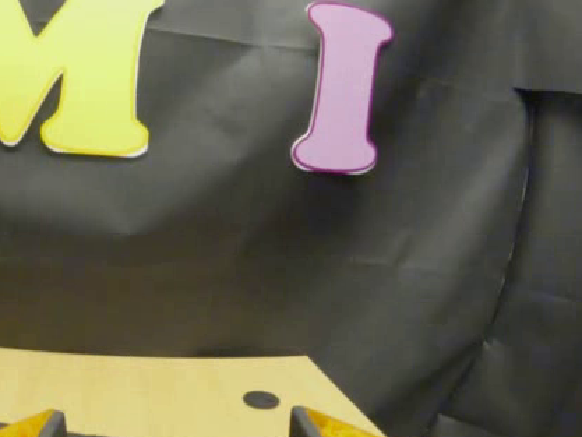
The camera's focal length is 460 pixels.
* **closer one (point x=494, y=24, point x=102, y=43):** Point x=102, y=43.
* **closer one (point x=517, y=140, point x=85, y=173):** Point x=85, y=173.
* **closer one (point x=246, y=166, point x=489, y=207):** Point x=246, y=166.
* **point x=486, y=138 observed depth:** 843 millimeters.
* **point x=486, y=138 distance from point x=489, y=207:** 154 millimeters.
* **point x=246, y=166–point x=102, y=43 distance:** 298 millimeters.
* **dist point x=85, y=173 to point x=517, y=140:** 835 millimeters.
